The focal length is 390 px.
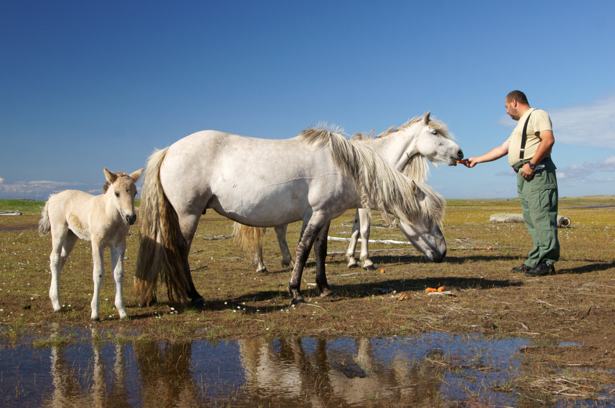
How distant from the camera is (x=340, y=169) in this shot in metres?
6.77

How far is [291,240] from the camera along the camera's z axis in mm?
16766

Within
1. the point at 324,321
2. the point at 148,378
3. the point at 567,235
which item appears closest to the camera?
the point at 148,378

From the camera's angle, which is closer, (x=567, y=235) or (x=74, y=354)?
(x=74, y=354)

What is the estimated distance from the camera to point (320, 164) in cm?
666

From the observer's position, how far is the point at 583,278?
309 inches

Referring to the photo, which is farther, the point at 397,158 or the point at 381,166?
the point at 397,158

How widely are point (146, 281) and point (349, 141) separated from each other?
13.5 ft

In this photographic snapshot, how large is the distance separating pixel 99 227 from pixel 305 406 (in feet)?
13.2

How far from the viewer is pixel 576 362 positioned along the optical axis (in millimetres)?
3729

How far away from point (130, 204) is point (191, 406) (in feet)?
10.3

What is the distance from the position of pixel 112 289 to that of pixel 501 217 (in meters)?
25.0

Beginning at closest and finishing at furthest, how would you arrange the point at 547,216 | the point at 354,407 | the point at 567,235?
the point at 354,407 → the point at 547,216 → the point at 567,235

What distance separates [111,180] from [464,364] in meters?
4.97

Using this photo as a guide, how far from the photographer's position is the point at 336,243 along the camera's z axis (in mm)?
15227

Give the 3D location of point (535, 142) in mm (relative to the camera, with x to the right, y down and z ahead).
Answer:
(4628, -1240, 7996)

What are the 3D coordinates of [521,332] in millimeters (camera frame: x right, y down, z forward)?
(2567, 1540, 4742)

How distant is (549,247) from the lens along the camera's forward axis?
26.5 ft

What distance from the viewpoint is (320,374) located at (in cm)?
358

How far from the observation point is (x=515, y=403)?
298 cm

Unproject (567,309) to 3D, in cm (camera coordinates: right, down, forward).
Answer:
(366, 149, 554)

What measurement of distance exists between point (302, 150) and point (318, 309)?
2606mm

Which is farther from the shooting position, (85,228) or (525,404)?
(85,228)
